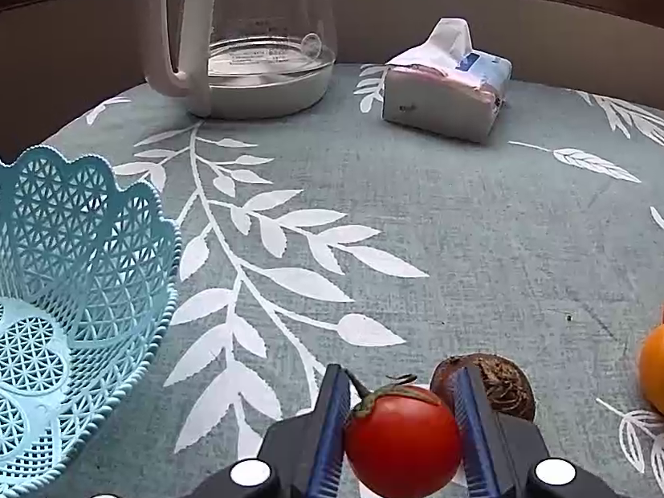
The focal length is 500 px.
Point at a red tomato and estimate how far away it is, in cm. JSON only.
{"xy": [401, 435], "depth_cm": 9.4}
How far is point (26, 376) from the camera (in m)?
0.15
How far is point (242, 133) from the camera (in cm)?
36.3
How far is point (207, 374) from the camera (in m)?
0.18
